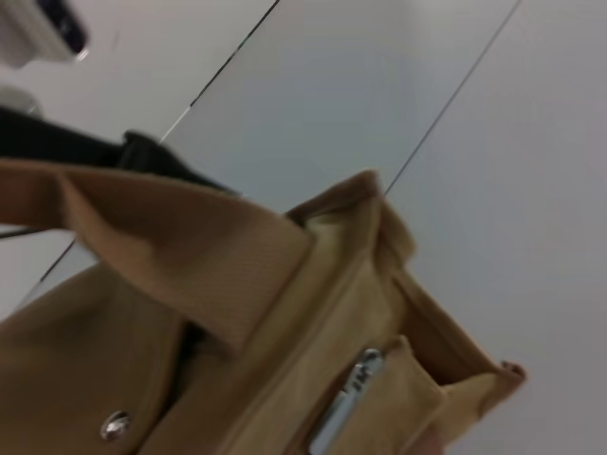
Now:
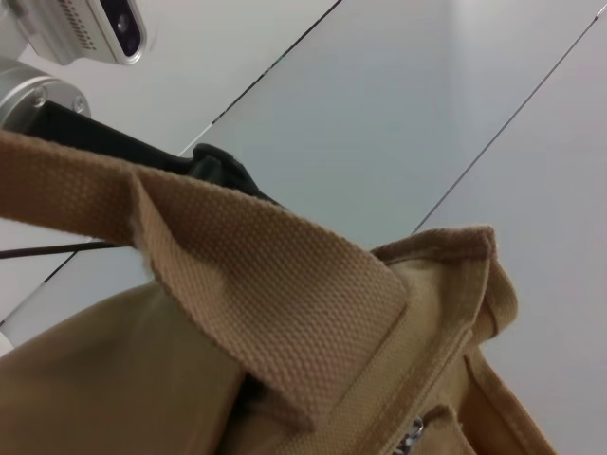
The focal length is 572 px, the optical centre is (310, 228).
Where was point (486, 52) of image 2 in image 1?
[441, 13]
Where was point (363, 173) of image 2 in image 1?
[334, 145]
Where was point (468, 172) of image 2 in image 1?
[432, 131]
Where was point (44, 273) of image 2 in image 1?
[39, 275]
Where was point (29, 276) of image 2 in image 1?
[26, 279]
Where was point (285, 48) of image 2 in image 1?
[248, 32]
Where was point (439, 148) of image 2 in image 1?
[404, 112]
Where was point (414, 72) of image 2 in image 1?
[375, 41]
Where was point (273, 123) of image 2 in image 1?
[244, 106]
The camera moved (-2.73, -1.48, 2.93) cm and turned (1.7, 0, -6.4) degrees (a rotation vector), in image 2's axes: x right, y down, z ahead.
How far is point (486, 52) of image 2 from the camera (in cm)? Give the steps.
Same point in image 1: (441, 13)
Lens distortion: small
Without the rotation = (441, 13) rotated by (-1.7, 0, 6.4) degrees = (462, 48)
Disparity in x = 462 − 486 = -24 px
Pixels from centre = 462 − 310 = 152 px
Depth = (focal length × move right − pixels from centre × move ahead) ÷ disparity = (572 × (-2.73) − 152 × 2.93) ÷ (-24) = (-1561.56 − 445.36) ÷ (-24) = -2006.92 ÷ (-24) = 83.6 cm
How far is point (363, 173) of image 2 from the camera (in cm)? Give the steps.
Same point in image 1: (334, 145)
Lens distortion: small
Without the rotation = (334, 145) rotated by (-1.7, 0, 6.4) degrees = (342, 165)
Disparity in x = 342 − 363 = -21 px
Pixels from centre = 342 − 310 = 32 px
Depth = (focal length × move right − pixels from centre × move ahead) ÷ disparity = (572 × (-2.73) − 32 × 2.93) ÷ (-21) = (-1561.56 − 93.76) ÷ (-21) = -1655.32 ÷ (-21) = 78.8 cm
